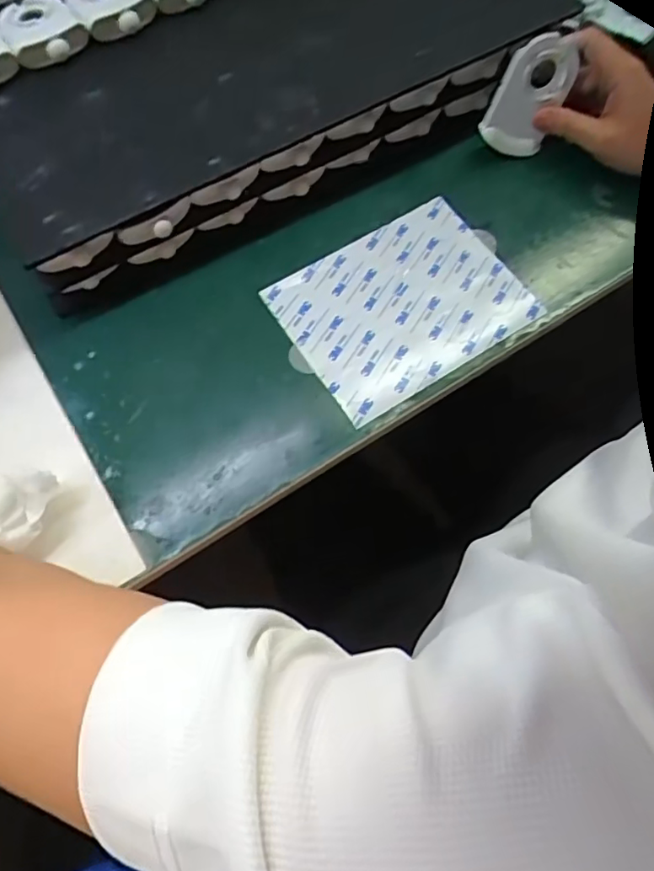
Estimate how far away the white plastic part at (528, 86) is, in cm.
46.8
